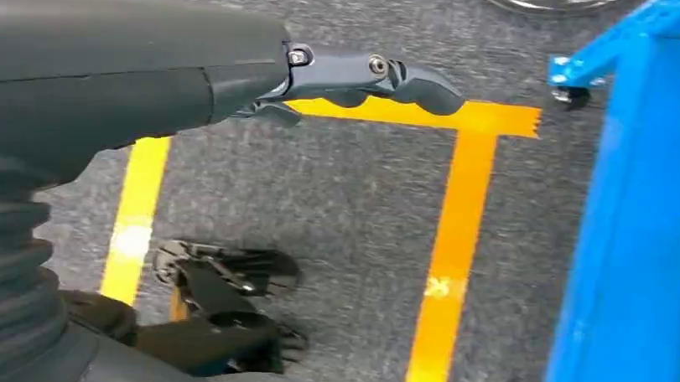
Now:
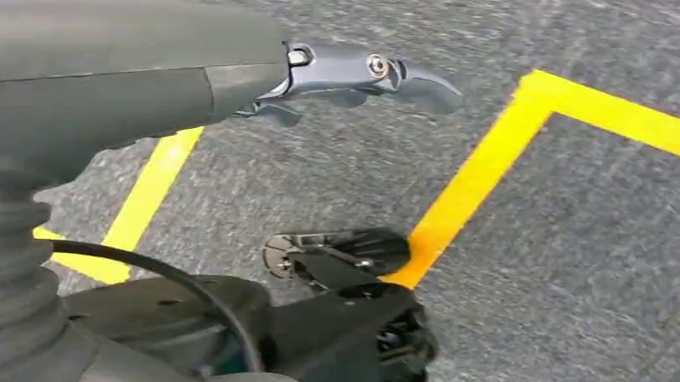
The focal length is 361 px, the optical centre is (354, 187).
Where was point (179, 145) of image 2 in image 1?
hidden
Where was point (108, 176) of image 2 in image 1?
hidden
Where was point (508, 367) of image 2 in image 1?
out of view
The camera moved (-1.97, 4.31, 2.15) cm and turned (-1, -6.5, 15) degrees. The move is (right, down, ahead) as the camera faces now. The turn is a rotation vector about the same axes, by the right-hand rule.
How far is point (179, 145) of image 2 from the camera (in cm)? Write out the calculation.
Match in image 1: hidden, so can't triangulate
Estimated depth ≈ 56.4 cm
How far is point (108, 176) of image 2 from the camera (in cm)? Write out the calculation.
Match in image 1: hidden, so can't triangulate
Estimated depth ≈ 59.2 cm
